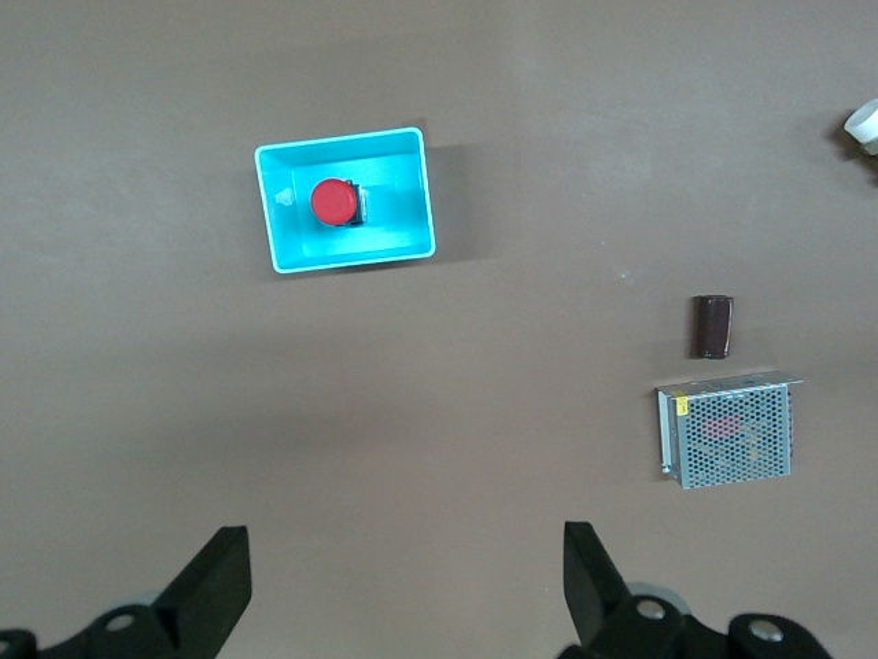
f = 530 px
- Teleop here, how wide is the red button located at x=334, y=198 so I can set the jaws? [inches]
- about 1.5 inches
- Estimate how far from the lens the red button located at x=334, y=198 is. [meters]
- about 0.445 meters
